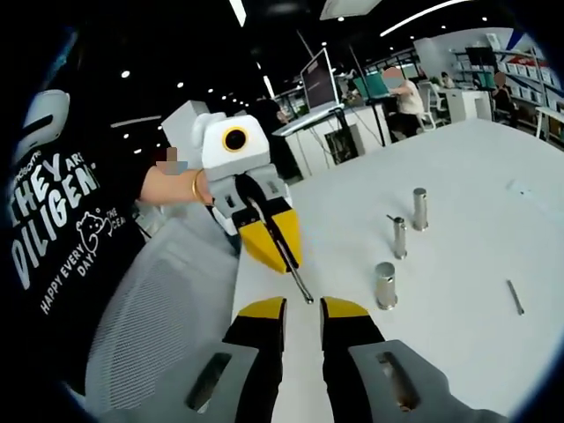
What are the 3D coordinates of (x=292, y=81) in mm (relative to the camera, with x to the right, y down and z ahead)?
(-24, -3408, 3868)

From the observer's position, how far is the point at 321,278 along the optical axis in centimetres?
25.7

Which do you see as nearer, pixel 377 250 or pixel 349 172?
pixel 377 250

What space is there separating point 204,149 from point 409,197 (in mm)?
348

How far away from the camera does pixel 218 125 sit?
16.2cm

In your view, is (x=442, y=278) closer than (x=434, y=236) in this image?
Yes

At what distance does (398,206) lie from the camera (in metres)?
0.307

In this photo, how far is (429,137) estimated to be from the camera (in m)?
0.498

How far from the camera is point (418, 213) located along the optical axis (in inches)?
9.01

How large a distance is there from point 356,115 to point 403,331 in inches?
83.12

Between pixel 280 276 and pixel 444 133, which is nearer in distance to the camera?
pixel 280 276

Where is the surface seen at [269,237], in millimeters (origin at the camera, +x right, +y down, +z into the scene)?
(-18, 16, 140)

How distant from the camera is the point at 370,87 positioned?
1.380 m

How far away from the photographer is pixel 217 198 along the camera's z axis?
0.575ft

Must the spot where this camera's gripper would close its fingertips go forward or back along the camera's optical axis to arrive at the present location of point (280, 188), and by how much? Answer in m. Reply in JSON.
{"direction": "forward", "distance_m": 0.062}

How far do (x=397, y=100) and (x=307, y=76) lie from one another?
5.835ft

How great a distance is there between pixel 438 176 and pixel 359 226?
23.1 cm

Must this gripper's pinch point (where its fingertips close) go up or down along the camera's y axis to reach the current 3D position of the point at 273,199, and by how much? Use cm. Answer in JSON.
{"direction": "up", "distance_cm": 7.7}

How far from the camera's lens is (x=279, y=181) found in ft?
0.647

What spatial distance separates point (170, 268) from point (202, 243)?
9.2 centimetres

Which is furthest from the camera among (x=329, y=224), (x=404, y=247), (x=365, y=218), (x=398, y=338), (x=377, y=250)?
(x=329, y=224)

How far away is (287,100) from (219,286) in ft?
15.974

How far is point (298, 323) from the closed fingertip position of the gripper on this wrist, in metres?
0.111

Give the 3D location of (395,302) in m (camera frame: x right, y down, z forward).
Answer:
(0.116, 0.099, 0.174)

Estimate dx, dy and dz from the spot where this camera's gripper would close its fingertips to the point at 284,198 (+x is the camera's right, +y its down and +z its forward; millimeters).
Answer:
(-12, -78, 49)

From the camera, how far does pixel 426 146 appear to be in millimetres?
454

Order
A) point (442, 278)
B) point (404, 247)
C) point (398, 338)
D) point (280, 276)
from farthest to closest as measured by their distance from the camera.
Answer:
point (280, 276), point (404, 247), point (442, 278), point (398, 338)
